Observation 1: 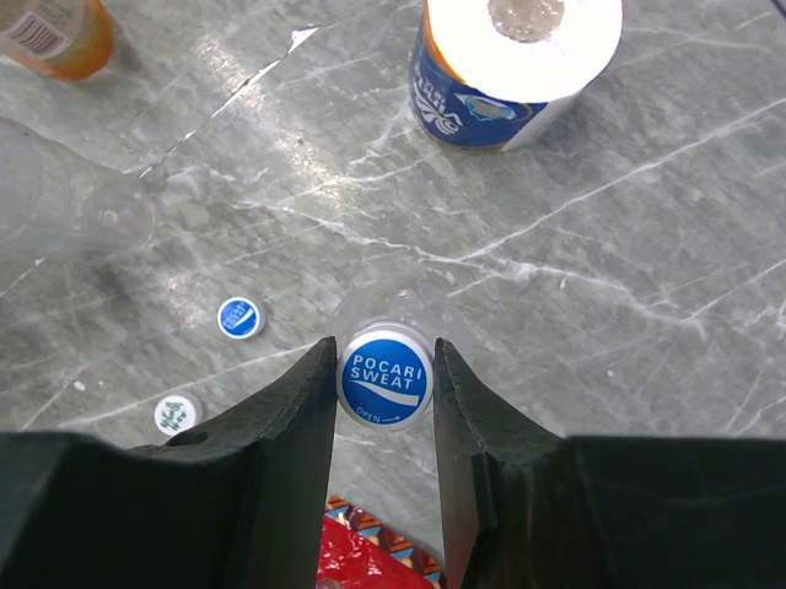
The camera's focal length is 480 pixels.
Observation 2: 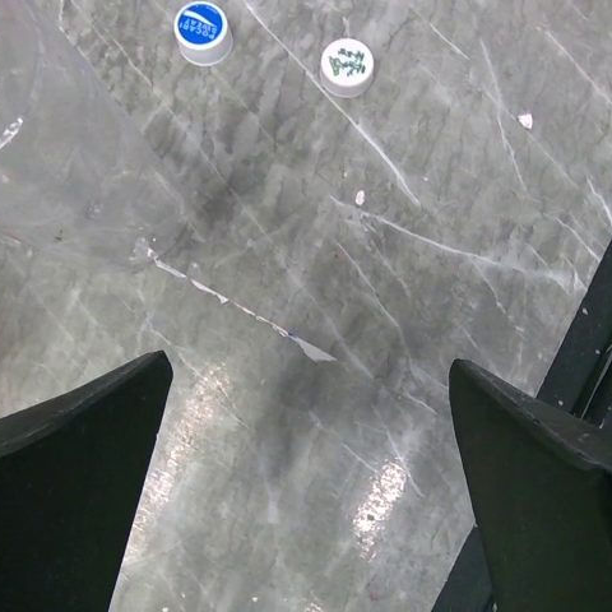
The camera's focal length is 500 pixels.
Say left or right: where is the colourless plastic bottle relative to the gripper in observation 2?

left

